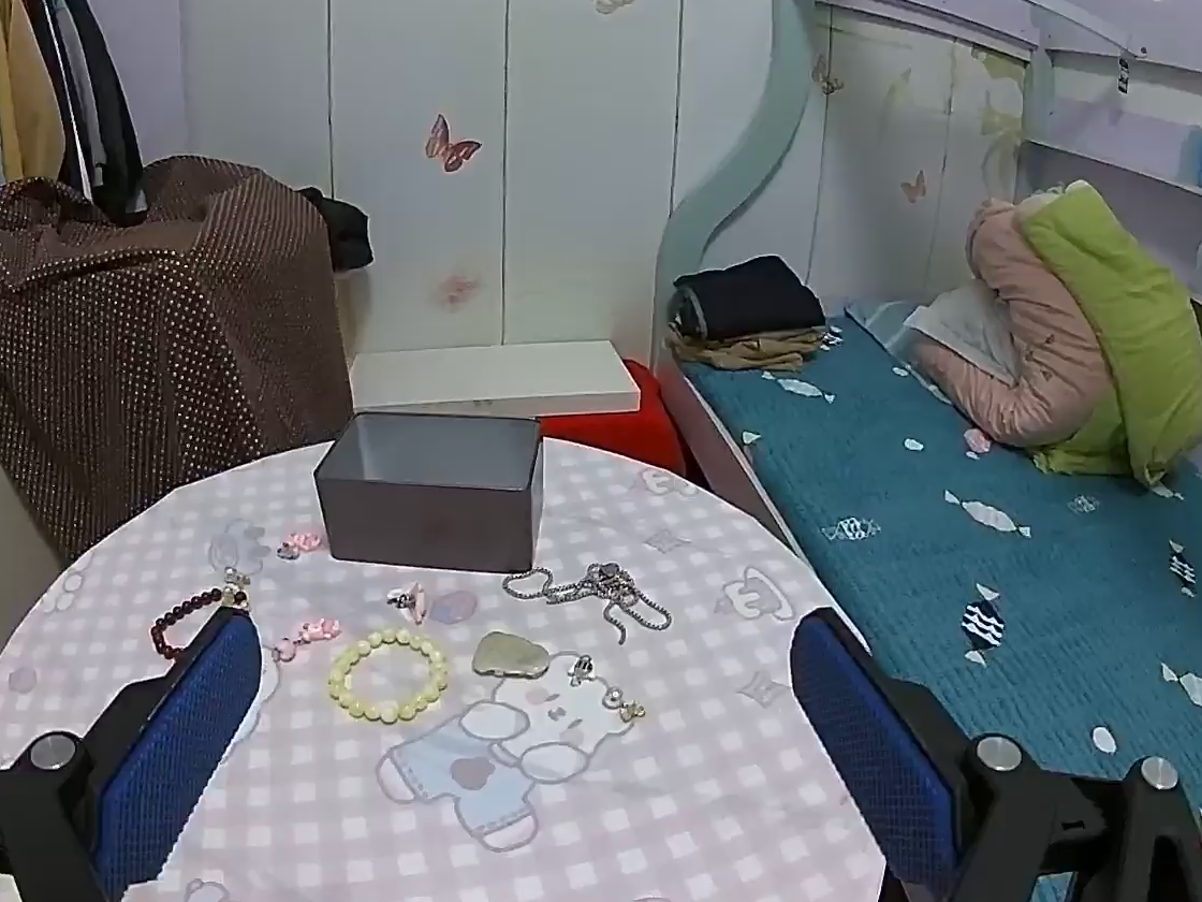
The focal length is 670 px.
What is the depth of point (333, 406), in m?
1.19
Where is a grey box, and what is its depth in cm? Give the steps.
Location: (408, 488)
Endpoints: (317, 485), (541, 497)
Size in pixels = sqrt((541 - 317)^2 + (497 - 485)^2) = 224 px
Physical size: about 14.6 cm
Distance = focal length * physical size / size in pixels = 670 * 14.6 / 224 = 43.7 cm
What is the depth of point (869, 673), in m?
0.08
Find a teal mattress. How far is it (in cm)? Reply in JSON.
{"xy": [1035, 599], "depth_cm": 72.1}
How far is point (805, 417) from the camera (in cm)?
119.7
